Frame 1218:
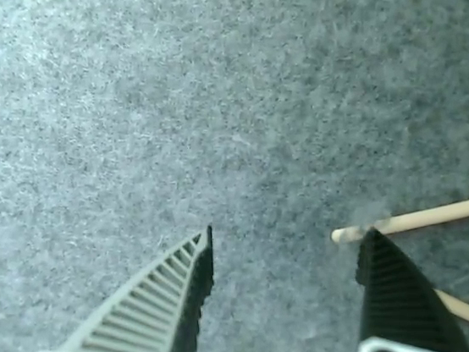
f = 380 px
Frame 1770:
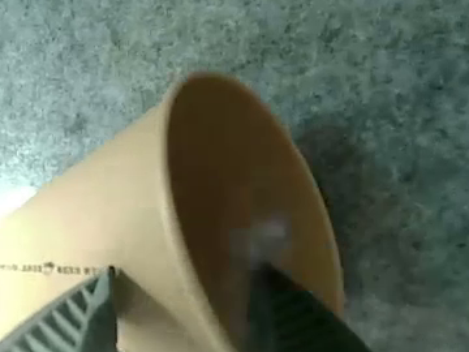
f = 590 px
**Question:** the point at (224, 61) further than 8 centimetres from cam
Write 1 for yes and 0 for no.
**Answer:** 1

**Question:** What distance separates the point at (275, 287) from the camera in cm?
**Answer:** Approx. 12.5 centimetres.

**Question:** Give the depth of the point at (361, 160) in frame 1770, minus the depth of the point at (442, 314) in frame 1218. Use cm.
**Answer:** 7.8 centimetres.

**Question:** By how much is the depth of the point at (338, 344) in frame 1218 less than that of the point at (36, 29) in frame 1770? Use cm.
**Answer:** 5.2 centimetres.

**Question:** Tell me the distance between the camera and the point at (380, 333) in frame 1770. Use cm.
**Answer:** Approx. 16.2 centimetres.

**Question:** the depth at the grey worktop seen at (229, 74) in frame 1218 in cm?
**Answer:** Approx. 15.1 centimetres.

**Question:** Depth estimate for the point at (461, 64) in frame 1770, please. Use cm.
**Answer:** Approx. 15.5 centimetres.

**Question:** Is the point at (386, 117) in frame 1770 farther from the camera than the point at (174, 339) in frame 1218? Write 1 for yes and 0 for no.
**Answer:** 1

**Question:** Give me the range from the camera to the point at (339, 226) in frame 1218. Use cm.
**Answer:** Approx. 15.0 centimetres.

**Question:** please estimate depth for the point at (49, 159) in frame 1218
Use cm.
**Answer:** Approx. 16.3 centimetres.

